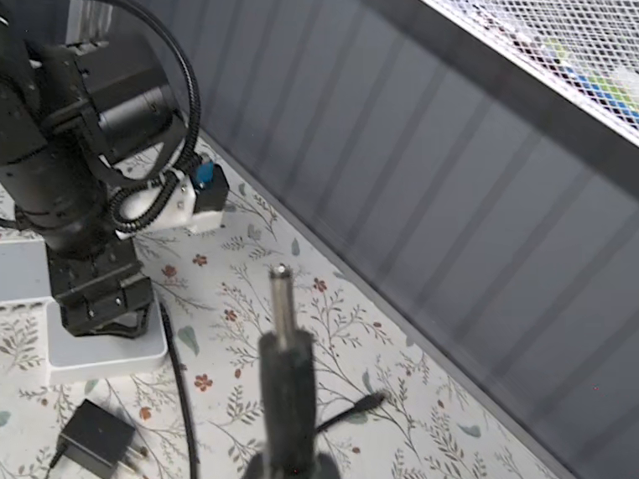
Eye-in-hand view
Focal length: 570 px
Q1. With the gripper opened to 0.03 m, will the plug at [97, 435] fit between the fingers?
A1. No

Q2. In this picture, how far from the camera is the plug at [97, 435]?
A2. 44.3 cm

